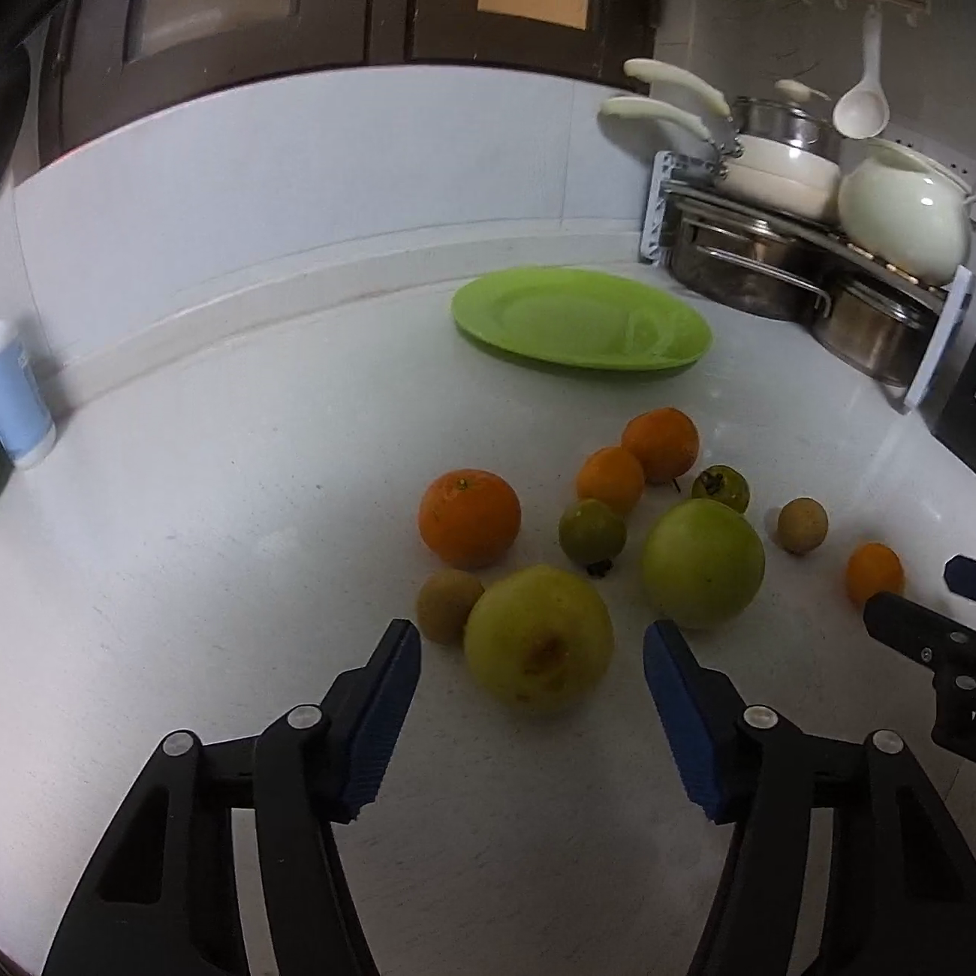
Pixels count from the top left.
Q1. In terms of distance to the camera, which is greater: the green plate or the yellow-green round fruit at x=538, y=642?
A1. the green plate

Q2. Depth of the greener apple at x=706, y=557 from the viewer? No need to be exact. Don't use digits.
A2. fifteen centimetres

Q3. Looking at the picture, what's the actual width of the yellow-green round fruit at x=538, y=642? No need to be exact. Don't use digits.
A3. four centimetres

